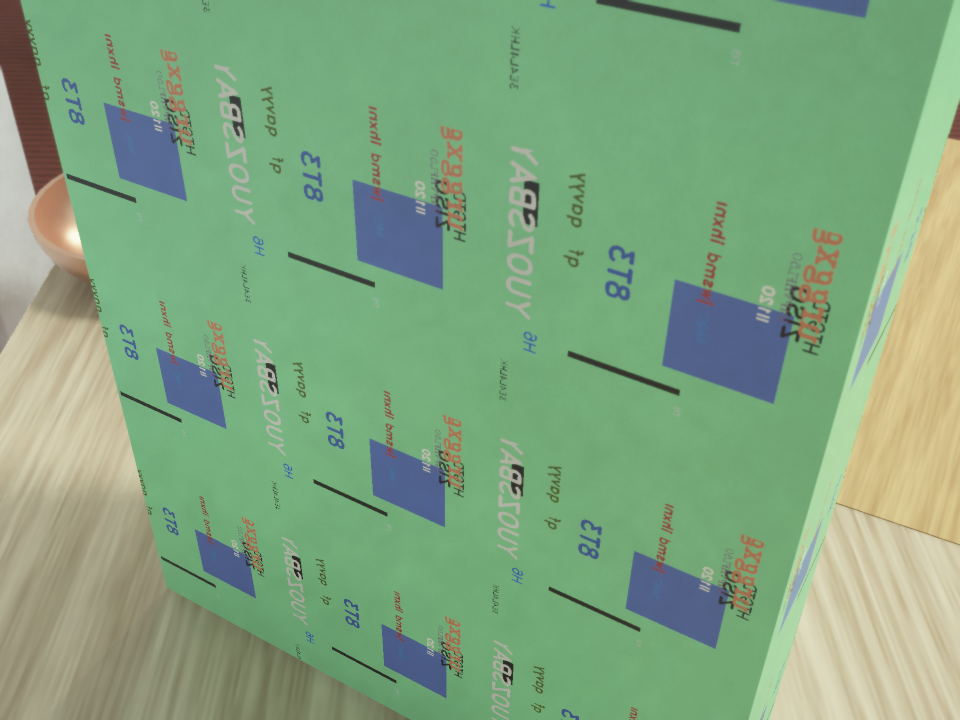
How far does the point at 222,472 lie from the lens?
0.33 metres

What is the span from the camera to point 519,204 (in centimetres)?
21.3

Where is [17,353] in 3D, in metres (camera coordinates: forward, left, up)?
(0.501, 0.218, 0.003)

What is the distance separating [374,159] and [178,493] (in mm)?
167

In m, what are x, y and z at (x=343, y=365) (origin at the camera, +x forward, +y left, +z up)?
(0.268, 0.034, -0.001)

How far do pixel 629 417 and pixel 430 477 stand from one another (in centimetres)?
6.7

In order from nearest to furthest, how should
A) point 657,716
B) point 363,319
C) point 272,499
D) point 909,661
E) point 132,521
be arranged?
point 363,319
point 657,716
point 272,499
point 909,661
point 132,521

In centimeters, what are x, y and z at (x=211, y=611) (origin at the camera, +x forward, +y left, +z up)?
(38.1, 9.6, -9.0)

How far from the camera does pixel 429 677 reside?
12.87 inches

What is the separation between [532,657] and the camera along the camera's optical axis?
0.29 metres

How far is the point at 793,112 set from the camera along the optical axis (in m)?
0.17

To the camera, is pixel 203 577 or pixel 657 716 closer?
pixel 657 716

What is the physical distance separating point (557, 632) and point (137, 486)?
0.22 m

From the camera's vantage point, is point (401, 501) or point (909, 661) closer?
point (401, 501)

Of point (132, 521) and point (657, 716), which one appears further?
point (132, 521)

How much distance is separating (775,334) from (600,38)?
6.3 centimetres

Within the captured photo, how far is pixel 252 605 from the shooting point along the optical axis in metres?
0.36

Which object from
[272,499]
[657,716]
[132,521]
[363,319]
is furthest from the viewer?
[132,521]

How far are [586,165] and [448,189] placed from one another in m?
0.03

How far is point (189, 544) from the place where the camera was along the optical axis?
36.2cm

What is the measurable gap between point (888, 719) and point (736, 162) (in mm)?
244

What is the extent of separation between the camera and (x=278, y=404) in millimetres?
292

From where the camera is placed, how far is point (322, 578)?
329mm
